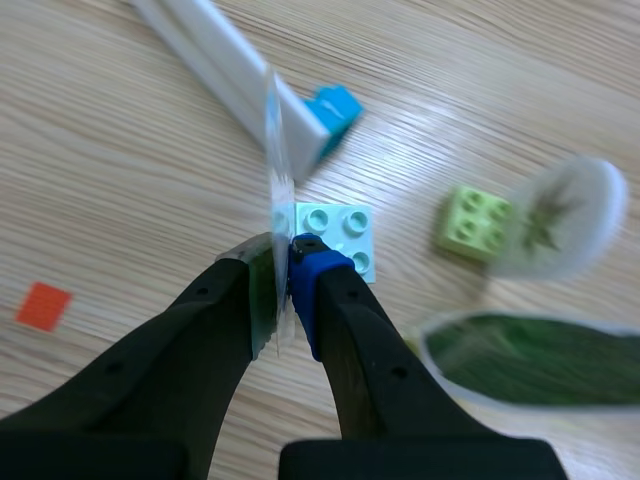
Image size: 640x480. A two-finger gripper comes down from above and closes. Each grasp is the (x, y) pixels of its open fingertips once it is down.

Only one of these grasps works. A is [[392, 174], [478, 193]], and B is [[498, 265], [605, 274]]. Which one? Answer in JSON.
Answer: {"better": "B", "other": "finger_hits_object"}

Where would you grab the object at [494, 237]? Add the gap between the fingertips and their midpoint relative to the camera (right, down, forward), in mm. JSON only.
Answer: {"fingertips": [[504, 192], [606, 282]], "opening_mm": 61, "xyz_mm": [102, 0, 172]}

